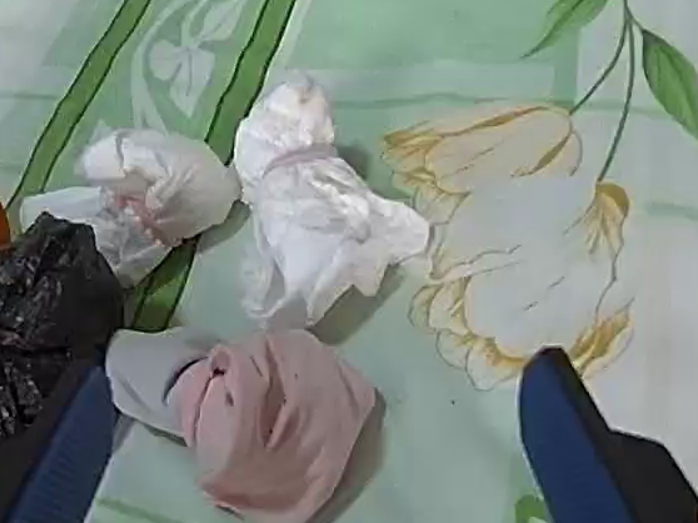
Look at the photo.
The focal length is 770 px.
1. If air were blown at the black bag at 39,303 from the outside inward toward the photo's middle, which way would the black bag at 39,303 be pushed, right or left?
Right
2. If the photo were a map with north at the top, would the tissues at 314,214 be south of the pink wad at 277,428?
No
